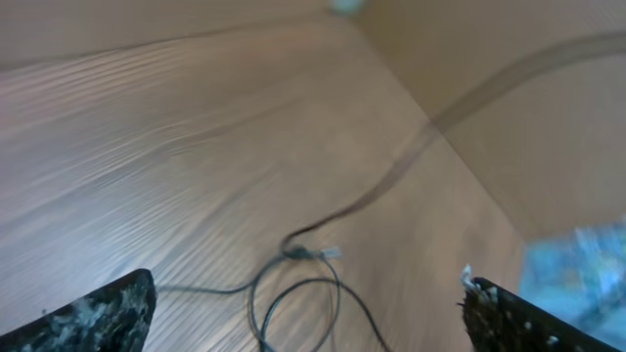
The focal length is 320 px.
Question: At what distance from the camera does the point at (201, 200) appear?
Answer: 16.1 in

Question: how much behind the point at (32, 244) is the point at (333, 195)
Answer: 9.5 in

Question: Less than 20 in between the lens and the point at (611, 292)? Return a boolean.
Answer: false

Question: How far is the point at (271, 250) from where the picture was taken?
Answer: 17.0 in

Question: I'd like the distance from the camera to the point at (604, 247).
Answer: 30.6 in

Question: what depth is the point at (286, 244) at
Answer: 17.7 in

